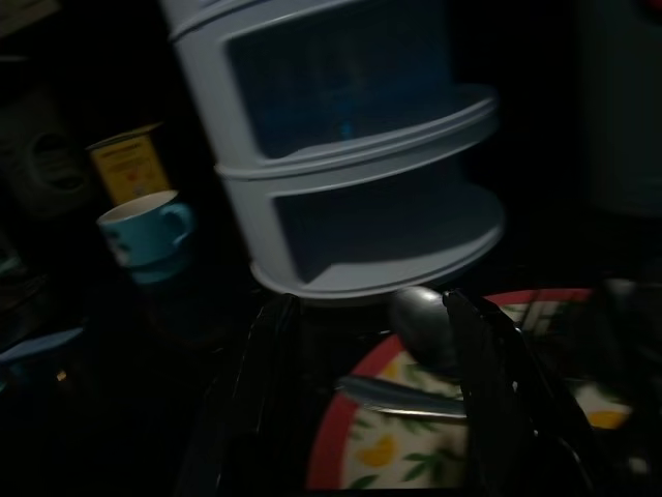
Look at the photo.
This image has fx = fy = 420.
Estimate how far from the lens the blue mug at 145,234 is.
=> 0.423 m.
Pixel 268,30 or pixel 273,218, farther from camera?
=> Pixel 273,218.
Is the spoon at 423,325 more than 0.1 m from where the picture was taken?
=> Yes.
